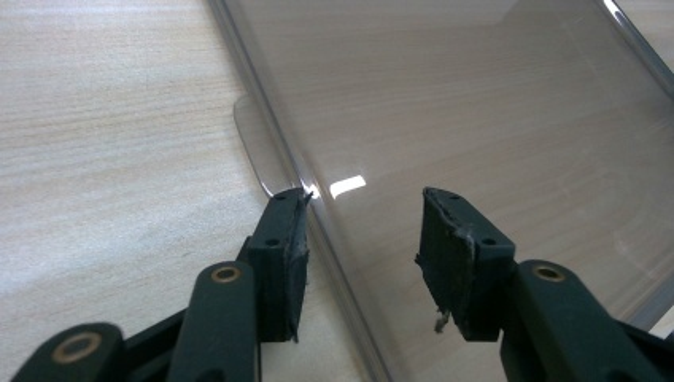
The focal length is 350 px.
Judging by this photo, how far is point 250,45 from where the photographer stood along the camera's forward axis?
5.34 inches

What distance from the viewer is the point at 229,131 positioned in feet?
0.391

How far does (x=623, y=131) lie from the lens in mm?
229

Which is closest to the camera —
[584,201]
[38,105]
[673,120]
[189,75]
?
[38,105]

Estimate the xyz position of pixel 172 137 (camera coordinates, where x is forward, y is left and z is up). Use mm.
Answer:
(111, 53, 17)

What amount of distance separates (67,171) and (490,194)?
0.159 metres

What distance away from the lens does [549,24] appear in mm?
252

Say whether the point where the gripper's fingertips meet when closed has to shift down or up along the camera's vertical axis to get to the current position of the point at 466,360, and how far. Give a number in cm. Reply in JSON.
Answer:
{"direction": "down", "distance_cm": 5.2}

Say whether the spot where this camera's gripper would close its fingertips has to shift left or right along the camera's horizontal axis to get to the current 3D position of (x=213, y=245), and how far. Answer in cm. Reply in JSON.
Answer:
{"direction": "left", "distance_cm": 4.7}

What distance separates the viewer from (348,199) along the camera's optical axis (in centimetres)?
11.9

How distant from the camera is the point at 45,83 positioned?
0.103m

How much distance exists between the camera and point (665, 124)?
0.258 meters

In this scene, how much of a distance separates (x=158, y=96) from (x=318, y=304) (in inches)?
3.40

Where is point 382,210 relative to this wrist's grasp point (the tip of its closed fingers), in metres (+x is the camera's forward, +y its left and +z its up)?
(0.010, -0.006, -0.001)

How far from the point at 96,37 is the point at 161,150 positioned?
0.156ft

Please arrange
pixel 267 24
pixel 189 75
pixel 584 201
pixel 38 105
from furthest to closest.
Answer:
pixel 584 201, pixel 267 24, pixel 189 75, pixel 38 105

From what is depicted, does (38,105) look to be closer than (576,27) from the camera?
Yes

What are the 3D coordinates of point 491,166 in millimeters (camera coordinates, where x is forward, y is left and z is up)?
(167, -76, 12)

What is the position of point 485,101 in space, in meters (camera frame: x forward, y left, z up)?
(0.186, -0.081, 0.048)

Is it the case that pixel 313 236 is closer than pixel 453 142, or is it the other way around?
pixel 313 236

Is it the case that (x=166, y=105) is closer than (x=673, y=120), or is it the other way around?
(x=166, y=105)

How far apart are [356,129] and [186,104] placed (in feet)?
0.207

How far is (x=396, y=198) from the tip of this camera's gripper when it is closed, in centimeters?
2.1

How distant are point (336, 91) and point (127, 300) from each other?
104mm

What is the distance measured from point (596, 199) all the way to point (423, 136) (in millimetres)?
110

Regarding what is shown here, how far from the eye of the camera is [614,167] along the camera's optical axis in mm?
206

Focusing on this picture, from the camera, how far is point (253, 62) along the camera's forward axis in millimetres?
129
